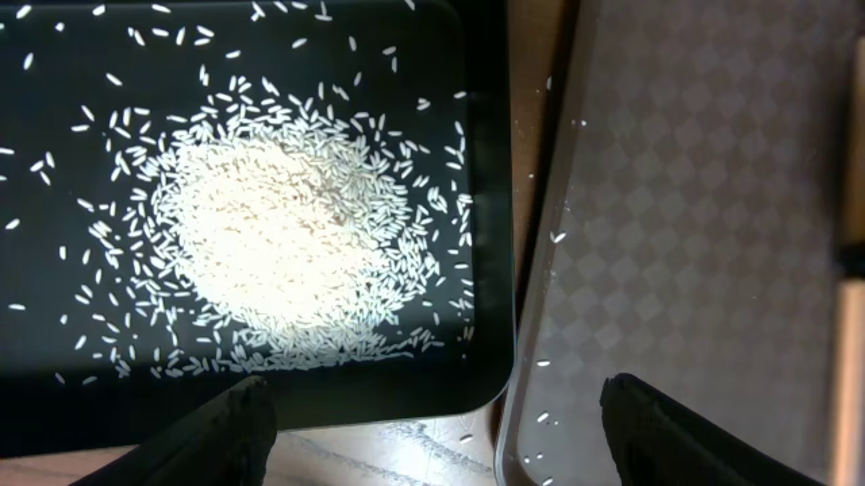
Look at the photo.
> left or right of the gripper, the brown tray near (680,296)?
right
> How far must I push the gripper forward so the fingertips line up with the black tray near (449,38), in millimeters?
144 millimeters
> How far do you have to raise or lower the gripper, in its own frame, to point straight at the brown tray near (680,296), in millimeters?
down: 51 millimeters
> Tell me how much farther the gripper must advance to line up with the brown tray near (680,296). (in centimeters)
12.0 centimeters
